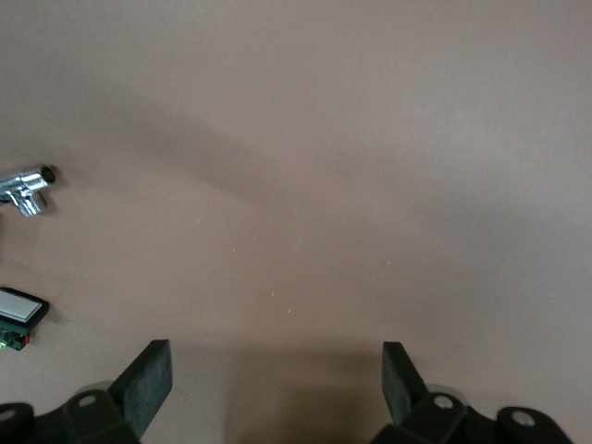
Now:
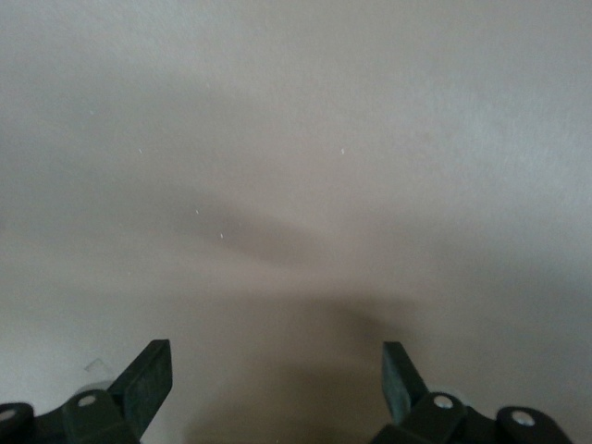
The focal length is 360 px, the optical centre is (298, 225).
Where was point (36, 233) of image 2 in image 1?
[139, 301]
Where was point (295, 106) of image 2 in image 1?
[359, 232]
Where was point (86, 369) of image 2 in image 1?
hidden
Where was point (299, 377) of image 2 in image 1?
[330, 403]
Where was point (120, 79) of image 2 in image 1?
[226, 201]
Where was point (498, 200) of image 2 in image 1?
[489, 300]
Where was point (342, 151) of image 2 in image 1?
[388, 263]
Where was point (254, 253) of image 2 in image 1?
[312, 324]
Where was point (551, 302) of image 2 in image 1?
[512, 363]
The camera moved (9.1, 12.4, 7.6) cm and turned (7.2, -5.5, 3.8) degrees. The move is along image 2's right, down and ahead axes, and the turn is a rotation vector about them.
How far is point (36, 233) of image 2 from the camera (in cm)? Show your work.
Match in image 1: (139, 301)
Lens distortion: small
Corrected for the turn = (139, 301) rotated by (-7.2, 5.5, -3.8) degrees = (181, 355)
Shift in x = 181 - 36 = 145 px
Pixels from centre = 181 - 298 = -117 px
Depth = (focal length · move right - pixels from centre · move ahead) / shift = (360 · 9.1 - (-117) · 7.6) / 145 = (3276 - (-889.2)) / 145 = 4165.2 / 145 = 28.7 cm
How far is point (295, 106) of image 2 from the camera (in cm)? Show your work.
Match in image 1: (359, 232)
Lens distortion: small
Corrected for the turn = (359, 232) rotated by (-7.2, 5.5, -3.8) degrees = (398, 273)
Shift in y = 273 - 106 = 167 px
Pixels from centre = 273 - 225 = 48 px
Depth = (focal length · move down - pixels from centre · move ahead) / shift = (360 · 12.4 - 48 · 7.6) / 167 = (4464 - 364.8) / 167 = 4099.2 / 167 = 24.5 cm
